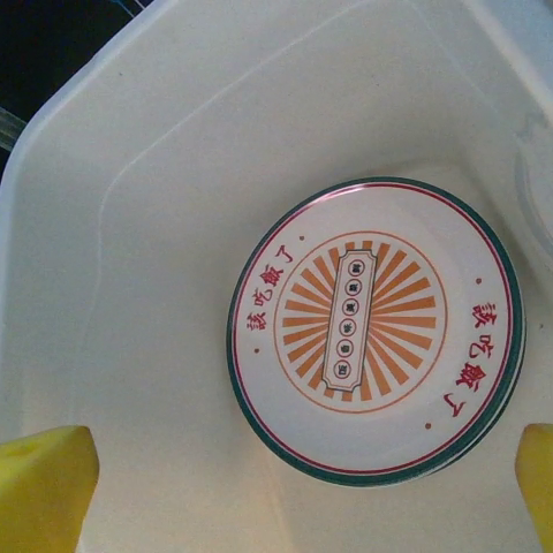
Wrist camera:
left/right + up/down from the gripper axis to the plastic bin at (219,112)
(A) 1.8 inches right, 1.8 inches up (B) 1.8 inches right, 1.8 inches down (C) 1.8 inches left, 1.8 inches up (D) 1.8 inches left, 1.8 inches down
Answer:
(C) 1.8 inches left, 1.8 inches up
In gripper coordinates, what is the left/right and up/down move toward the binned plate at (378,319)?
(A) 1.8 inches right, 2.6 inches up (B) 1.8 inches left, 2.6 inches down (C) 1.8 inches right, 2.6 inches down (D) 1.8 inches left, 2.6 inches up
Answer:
(C) 1.8 inches right, 2.6 inches down
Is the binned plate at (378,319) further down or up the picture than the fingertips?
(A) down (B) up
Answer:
(B) up
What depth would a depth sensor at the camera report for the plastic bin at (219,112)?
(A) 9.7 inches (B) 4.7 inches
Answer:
(A) 9.7 inches
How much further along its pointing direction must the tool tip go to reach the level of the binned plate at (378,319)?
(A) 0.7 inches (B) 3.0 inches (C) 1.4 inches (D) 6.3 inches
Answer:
(D) 6.3 inches
